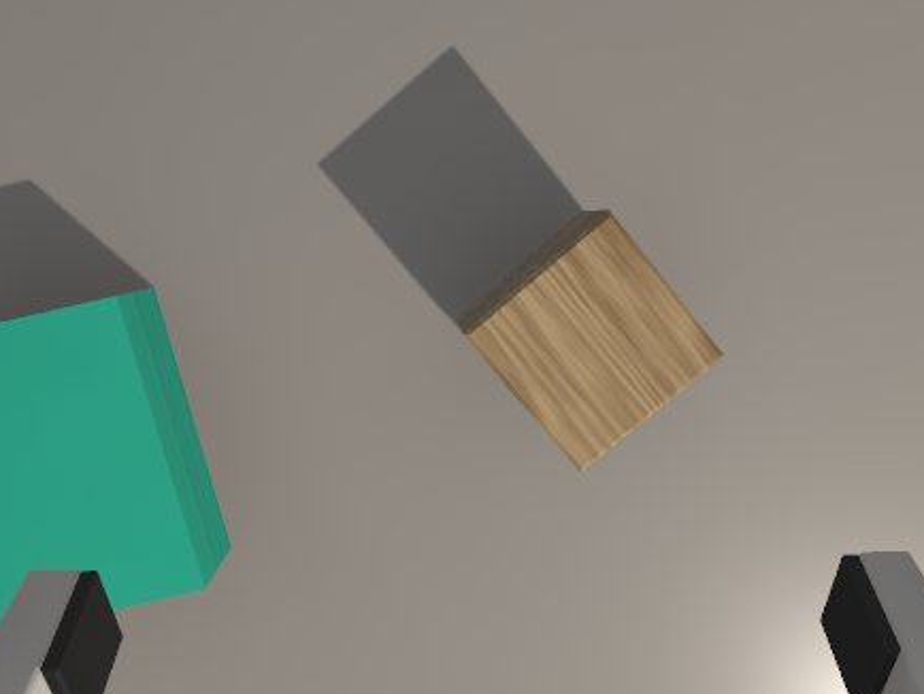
how much further does the gripper need to advance to be level with the block at [588, 337]
A rough figure will do. -> Along the gripper's pointing direction, the block at [588, 337] lies ahead of the fingertips by 89 mm.
With 60 mm more along my pointing direction, would I still be short of the block at [77, 456]? -> Yes.
Current distance from fingertips to the point at [614, 658]? A rough figure will do. -> Right now, the point at [614, 658] is 157 mm from the gripper tips.
Lateral offset direction of the block at [77, 456] relative to the TCP: left or right? -> To bring the tool in line with the block at [77, 456], nudge it left.
